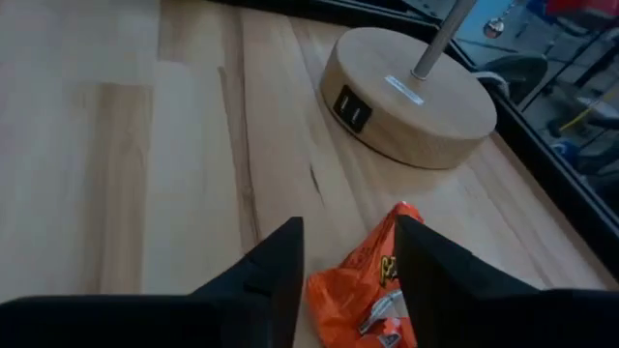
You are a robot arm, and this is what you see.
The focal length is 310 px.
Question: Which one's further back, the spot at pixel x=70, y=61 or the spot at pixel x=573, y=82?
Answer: the spot at pixel x=573, y=82

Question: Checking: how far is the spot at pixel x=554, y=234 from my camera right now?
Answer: 22.6 cm

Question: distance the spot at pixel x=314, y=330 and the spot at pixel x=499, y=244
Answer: 14.0 cm

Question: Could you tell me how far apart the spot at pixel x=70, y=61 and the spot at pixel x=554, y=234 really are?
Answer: 34.5 cm

